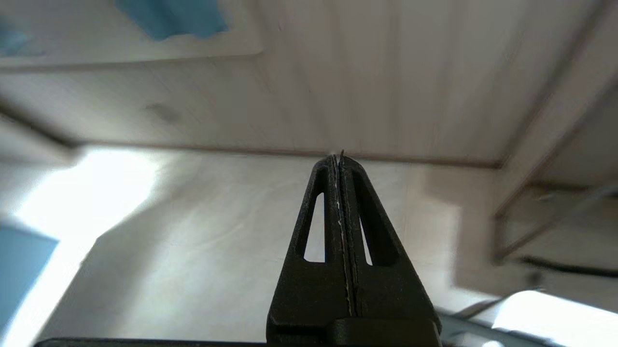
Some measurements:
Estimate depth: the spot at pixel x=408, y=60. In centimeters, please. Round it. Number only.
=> 72
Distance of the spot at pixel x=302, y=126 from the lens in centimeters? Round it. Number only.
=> 109
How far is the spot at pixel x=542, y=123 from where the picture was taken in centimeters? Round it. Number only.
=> 77
